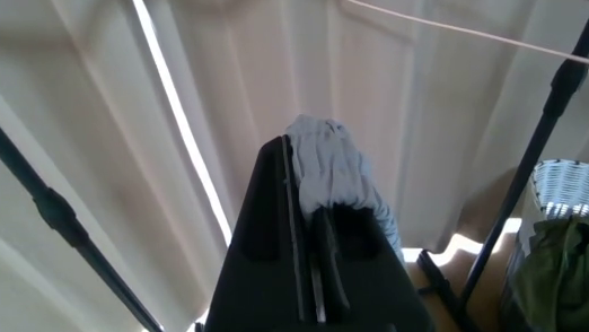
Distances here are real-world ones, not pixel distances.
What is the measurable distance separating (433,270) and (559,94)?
751mm

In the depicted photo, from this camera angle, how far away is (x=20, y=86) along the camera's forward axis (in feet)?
1.563

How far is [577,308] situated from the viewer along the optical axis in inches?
26.51

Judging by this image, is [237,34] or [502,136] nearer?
[237,34]

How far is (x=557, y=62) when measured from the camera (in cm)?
78.0

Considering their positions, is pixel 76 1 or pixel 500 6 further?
pixel 500 6

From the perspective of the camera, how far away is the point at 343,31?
2.001 ft

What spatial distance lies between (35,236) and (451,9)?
0.862 metres

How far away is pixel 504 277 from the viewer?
43.38 inches

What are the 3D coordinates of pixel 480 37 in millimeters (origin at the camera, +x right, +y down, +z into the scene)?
(336, -234, 690)

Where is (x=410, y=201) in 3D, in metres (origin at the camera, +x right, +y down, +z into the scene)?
(0.304, 0.093, 0.999)

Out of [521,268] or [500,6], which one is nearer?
[500,6]

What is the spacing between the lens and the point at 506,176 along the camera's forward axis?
101.7 centimetres

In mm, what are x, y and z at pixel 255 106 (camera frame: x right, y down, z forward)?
(-72, -109, 672)

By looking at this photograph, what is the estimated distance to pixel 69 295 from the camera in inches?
32.04

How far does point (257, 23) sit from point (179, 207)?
0.414 meters

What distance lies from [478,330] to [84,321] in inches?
41.97

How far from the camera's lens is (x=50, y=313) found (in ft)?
3.064

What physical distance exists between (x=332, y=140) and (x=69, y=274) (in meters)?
0.873

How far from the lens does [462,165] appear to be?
0.932 meters

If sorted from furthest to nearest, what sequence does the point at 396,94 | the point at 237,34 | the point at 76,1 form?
the point at 396,94, the point at 237,34, the point at 76,1

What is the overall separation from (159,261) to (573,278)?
834 mm

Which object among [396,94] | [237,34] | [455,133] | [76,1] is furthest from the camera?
[455,133]
